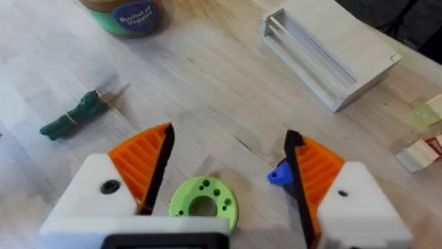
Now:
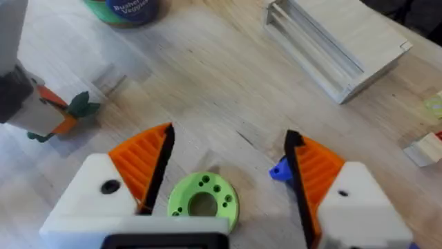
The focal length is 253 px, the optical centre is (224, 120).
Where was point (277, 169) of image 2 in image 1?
[275, 174]
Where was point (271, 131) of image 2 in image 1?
[269, 138]
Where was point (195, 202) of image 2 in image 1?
[195, 206]
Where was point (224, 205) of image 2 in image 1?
[224, 209]
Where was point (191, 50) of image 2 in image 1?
[192, 59]
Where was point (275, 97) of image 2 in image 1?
[273, 105]
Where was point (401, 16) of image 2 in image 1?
[394, 29]
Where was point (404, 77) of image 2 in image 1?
[395, 87]
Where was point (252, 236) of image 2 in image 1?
[250, 239]
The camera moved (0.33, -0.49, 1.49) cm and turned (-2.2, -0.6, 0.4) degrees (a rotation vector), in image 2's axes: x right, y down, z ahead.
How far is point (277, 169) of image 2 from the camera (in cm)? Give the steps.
Match in image 1: (275, 174)
Lens distortion: small
Corrected for the turn = (275, 174) rotated by (2.2, 0.6, -0.4) degrees = (278, 164)
Disparity in y = 164 − 169 = -5 px, too small to triangulate
Estimated depth ≈ 32.1 cm
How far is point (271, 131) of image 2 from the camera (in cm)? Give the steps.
Match in image 1: (269, 138)
Lens distortion: small
Corrected for the turn = (269, 138) rotated by (2.2, 0.6, -0.4) degrees = (272, 128)
Disparity in y = 128 − 131 = -3 px, too small to triangulate
Estimated depth ≈ 36.3 cm
